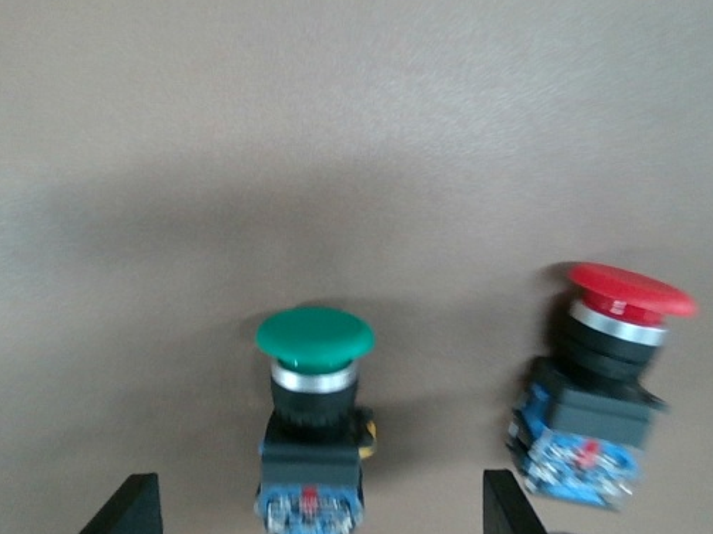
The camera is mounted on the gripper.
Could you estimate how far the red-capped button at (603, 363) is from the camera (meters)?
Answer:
0.172
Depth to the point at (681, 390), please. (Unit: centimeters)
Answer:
20.2
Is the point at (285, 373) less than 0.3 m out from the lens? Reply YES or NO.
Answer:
YES
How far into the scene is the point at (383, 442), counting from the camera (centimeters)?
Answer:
20.5
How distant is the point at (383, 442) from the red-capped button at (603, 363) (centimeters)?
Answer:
8.4
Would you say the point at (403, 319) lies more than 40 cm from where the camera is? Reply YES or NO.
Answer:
NO
